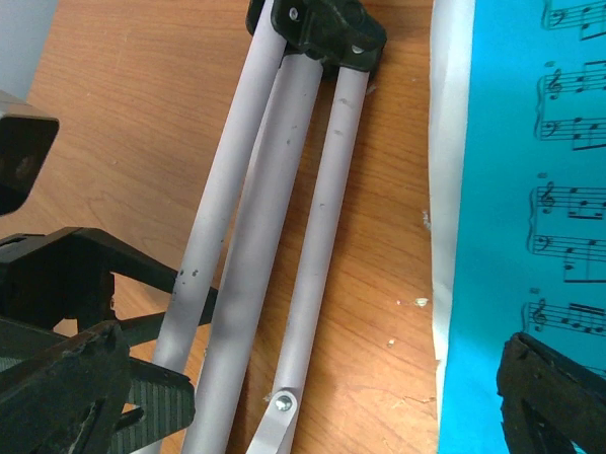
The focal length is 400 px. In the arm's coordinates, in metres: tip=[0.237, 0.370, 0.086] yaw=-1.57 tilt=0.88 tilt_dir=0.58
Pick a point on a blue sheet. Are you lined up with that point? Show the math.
Blue sheet: at (545, 248)
Spot straight below the gripper: (422, 323)
Gap right in the image ≈ 0.045 m
Gap up in the image ≈ 0.026 m
Image right, in the arm's axes = (cos(yaw), sin(yaw)) = (cos(-1.57), sin(-1.57)) = (0.001, -1.000)
Image up, in the arm's axes = (-sin(yaw), cos(yaw)) = (1.000, 0.001)
Move = gap right × image right + gap up × image up = 0.045 × (0.001, -1.000) + 0.026 × (1.000, 0.001) = (0.026, -0.045) m
New position = tip + move = (0.237, 0.370) + (0.026, -0.045) = (0.263, 0.325) m
Distance to move = √(0.026² + (-0.045)²) = 0.052 m
Lined up (within 0.02 m)? 0.052 ≥ 0.02, so no
